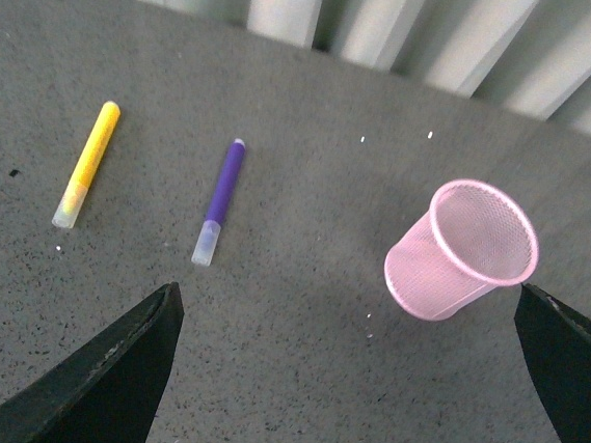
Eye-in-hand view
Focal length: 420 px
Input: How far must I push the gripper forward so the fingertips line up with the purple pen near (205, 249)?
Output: 20.2 centimeters
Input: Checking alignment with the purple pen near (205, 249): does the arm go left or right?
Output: left
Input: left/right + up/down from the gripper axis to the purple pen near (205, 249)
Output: left 9.2 centimeters and down 12.6 centimeters
